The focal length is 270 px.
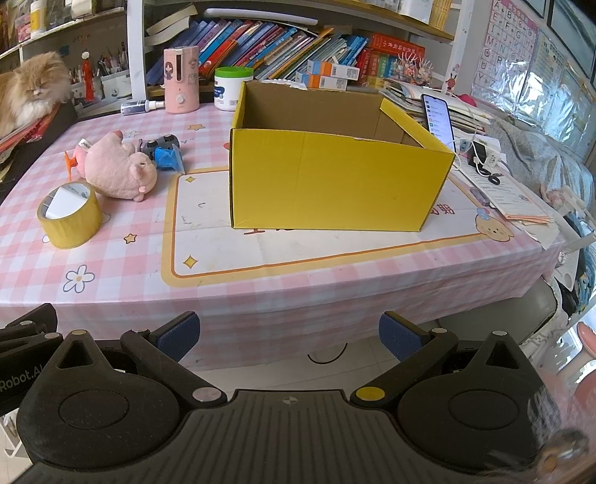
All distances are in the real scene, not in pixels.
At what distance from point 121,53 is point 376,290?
0.973 m

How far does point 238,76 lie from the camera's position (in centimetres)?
52.7

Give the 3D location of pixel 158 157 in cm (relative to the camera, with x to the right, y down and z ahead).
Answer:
(-18.7, -13.1, 35.9)

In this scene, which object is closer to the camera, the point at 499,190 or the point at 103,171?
the point at 103,171

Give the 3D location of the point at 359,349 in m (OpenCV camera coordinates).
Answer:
(0.274, 0.387, 0.990)

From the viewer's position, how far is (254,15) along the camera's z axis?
0.532 meters

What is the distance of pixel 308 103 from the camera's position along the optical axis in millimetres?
398

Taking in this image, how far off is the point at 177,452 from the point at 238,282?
0.219 m

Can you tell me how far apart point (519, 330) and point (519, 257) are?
0.409 meters

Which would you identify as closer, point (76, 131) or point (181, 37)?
point (76, 131)

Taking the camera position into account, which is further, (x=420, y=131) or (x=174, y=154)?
(x=174, y=154)

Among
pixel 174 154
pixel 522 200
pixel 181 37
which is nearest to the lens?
pixel 174 154

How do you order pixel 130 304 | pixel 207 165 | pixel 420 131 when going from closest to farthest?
pixel 130 304 → pixel 420 131 → pixel 207 165

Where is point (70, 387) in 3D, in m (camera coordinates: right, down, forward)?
(-0.053, 0.035, 0.046)

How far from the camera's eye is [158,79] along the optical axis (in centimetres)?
61.2

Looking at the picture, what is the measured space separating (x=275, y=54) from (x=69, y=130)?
59.5 centimetres

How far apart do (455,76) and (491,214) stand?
598mm

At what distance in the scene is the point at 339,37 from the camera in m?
0.640

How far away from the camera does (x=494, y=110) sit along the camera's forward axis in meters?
1.070

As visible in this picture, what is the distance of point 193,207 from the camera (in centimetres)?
32.3

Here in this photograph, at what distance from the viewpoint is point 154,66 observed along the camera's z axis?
584 mm

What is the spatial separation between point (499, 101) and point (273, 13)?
53.12 inches

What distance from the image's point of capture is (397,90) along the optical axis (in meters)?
0.613
